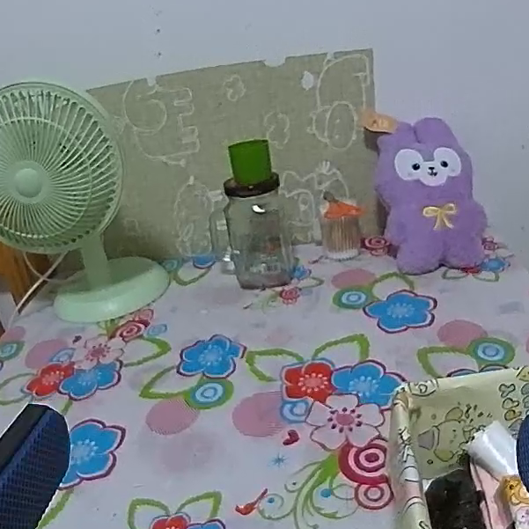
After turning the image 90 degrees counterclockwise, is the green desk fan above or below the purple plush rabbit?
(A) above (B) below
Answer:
B
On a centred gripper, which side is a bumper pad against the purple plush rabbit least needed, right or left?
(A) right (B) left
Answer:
B
